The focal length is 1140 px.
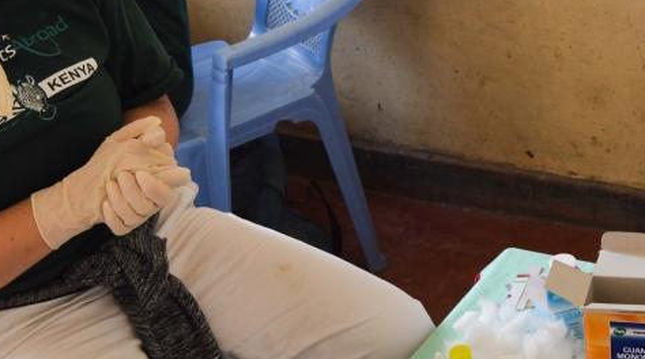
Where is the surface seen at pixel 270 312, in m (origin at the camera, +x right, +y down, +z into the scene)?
(-0.08, 0.20, 1.76)

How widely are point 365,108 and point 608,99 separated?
2.36 feet

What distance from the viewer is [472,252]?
2.86m

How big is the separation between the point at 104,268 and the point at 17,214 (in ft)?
0.53

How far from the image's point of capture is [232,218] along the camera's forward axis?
1.86 metres

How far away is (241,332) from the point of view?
1.75 m

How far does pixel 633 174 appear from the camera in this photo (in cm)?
272

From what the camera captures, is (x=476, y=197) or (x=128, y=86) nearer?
(x=128, y=86)

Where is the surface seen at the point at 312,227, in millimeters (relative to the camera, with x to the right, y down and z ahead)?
(-23, 117, 2799)

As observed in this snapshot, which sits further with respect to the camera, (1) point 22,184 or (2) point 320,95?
(2) point 320,95

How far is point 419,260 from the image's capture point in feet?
9.43

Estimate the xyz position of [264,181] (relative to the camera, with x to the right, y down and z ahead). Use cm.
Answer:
(-14, 0, 281)

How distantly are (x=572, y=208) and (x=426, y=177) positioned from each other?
0.42 m

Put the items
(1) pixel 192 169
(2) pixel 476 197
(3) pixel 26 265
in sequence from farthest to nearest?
1. (2) pixel 476 197
2. (1) pixel 192 169
3. (3) pixel 26 265

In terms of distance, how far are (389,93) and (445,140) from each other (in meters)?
0.19

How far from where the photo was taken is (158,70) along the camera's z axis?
5.97ft

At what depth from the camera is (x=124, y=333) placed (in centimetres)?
165

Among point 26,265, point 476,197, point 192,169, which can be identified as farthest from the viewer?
point 476,197

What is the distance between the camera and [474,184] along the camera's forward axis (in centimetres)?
300

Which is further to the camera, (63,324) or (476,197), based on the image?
(476,197)

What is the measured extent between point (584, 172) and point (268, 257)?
1.26 meters

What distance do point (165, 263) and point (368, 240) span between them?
1.22 meters

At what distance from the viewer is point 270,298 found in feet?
5.78
